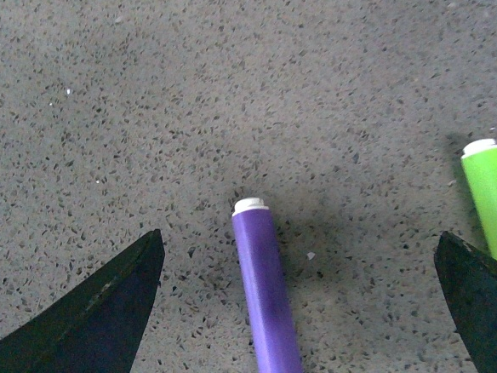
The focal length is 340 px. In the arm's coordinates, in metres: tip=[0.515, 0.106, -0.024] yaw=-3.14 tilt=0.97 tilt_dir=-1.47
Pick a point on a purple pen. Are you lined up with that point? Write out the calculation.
Purple pen: at (273, 329)
Where the gripper would land if it went straight down: (299, 266)
Gap right in the picture ≈ -0.009 m
Gap up in the picture ≈ -0.023 m
Picture right, in the arm's axes = (cos(yaw), sin(yaw)) = (cos(-3.14), sin(-3.14)) = (-1.000, -0.002)
Picture up, in the arm's axes = (-sin(yaw), cos(yaw)) = (0.002, -1.000)
Move = gap right · picture right + gap up · picture up = -0.009 · (-1.000, -0.002) + (-0.023) · (0.002, -1.000) = (0.009, 0.023) m
Target = tip + move = (0.515, 0.106) + (0.009, 0.023) = (0.524, 0.129) m
Distance to move = √(0.009² + 0.023²) = 0.025 m
Lined up (within 0.02 m)? 0.025 ≥ 0.02, so no
